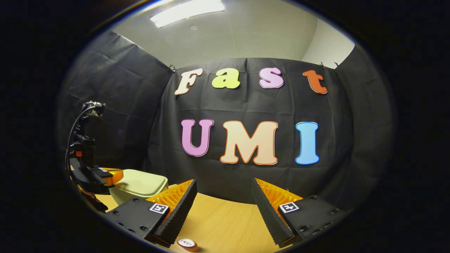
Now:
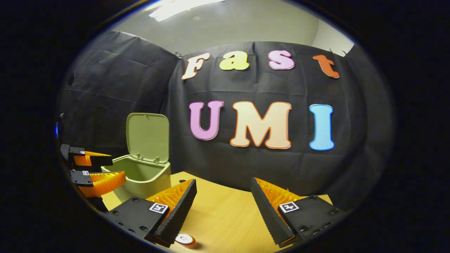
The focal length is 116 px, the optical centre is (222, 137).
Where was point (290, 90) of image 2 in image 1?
[278, 109]
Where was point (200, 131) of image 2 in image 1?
[192, 147]
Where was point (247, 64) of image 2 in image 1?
[238, 83]
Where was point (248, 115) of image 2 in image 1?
[237, 134]
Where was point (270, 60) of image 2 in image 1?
[261, 78]
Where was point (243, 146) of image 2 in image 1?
[232, 163]
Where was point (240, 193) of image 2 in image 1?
[232, 203]
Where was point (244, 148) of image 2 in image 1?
[233, 165]
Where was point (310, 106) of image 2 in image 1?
[297, 124]
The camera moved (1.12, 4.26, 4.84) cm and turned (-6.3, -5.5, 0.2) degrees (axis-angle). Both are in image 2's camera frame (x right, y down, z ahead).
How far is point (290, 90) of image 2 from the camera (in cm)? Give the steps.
Match in image 1: (278, 109)
Lens distortion: too large to triangulate
Depth by eye ≈ 53.0 cm
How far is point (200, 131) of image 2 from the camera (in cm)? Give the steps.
Match in image 1: (192, 147)
Lens distortion: small
With the camera's turn undone = (192, 147) rotated by (6.3, 5.5, -0.2) degrees = (204, 134)
Disparity in x = 204 - 200 = 4 px, too small to triangulate
Depth by eye ≈ 77.3 cm
